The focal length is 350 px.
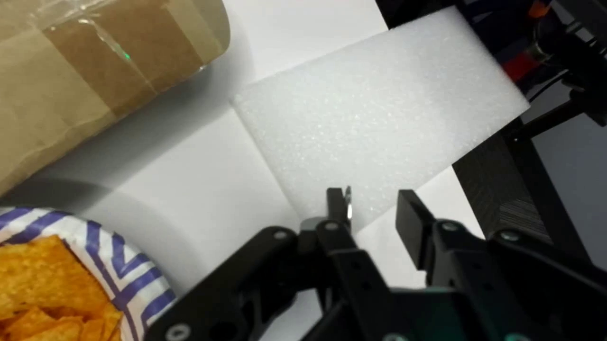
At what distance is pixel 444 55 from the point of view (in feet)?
0.96

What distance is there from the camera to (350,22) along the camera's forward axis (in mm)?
285

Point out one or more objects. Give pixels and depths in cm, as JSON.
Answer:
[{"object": "white foam sheet", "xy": [379, 113], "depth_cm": 24.7}]

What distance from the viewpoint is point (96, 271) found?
146mm

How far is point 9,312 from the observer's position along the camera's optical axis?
13.4cm

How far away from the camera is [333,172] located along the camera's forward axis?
0.22 metres

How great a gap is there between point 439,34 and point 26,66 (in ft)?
0.96

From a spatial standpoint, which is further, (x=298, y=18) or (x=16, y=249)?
(x=298, y=18)

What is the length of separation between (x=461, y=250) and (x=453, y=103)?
198 millimetres

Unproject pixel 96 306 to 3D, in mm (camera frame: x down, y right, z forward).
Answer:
(56, -87, 145)

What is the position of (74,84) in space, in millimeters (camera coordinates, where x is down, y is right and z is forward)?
(-34, -90, 135)

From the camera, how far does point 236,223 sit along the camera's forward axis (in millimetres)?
197

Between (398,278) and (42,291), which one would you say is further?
(398,278)

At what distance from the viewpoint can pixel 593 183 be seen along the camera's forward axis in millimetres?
1077

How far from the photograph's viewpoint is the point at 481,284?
0.09m

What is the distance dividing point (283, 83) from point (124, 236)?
0.442 feet

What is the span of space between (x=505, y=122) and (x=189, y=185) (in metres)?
0.25

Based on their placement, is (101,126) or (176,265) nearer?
(101,126)
